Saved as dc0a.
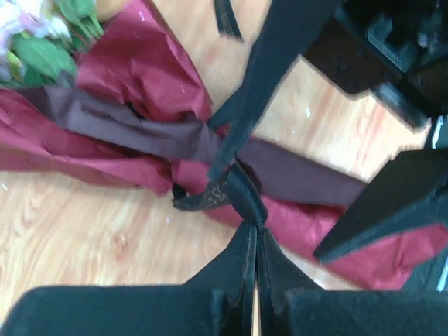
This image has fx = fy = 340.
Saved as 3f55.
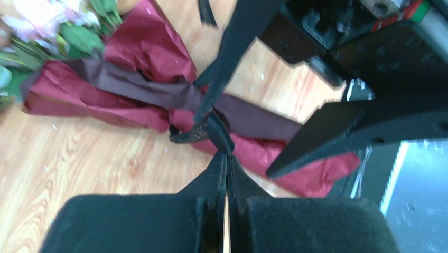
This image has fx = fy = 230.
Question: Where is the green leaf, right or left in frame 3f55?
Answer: left

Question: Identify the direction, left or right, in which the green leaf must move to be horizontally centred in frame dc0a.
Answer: right

